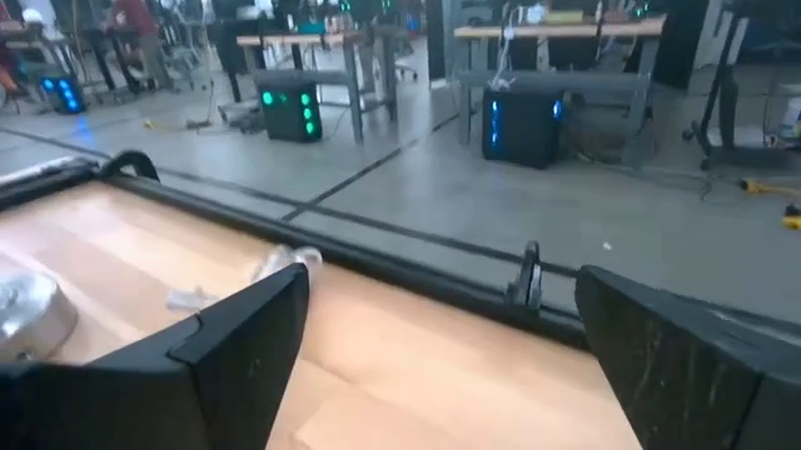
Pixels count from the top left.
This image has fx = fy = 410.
[request] distance from fingertips to the black rail at pixel x=413, y=270, in centimetres?
[reply] Close to 25.2 cm.
